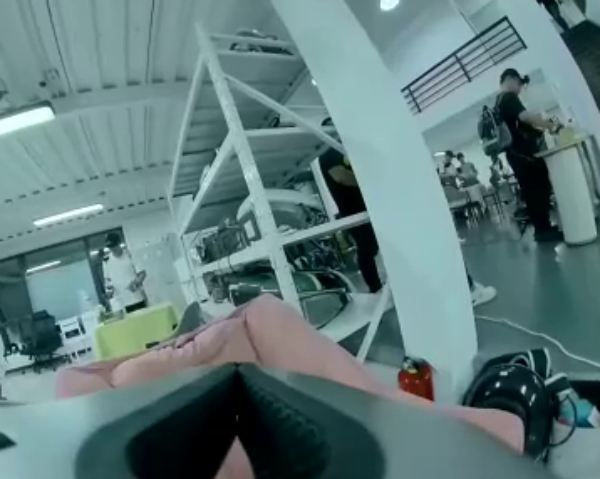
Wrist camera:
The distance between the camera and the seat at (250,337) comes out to 0.7 metres.
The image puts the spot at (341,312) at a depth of 1.2 metres.
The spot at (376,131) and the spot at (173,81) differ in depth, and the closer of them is the spot at (376,131).
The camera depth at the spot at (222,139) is 1.7 metres.
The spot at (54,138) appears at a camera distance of 1.9 metres.
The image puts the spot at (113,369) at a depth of 0.4 metres.
